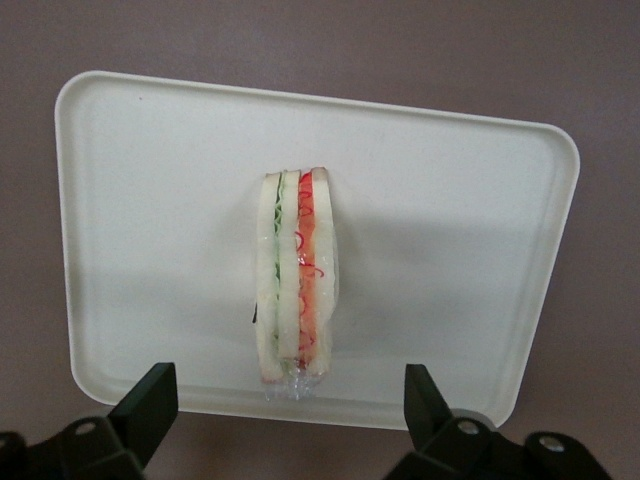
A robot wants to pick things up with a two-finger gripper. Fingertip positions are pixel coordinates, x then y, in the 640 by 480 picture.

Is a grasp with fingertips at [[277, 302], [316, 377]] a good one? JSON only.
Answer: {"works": false, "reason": "finger_hits_object"}

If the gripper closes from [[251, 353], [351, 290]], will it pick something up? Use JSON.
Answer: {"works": true}

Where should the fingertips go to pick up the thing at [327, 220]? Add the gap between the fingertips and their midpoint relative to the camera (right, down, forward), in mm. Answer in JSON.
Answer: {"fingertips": [[242, 283], [353, 278]], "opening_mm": 70, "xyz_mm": [-15, 23, 245]}

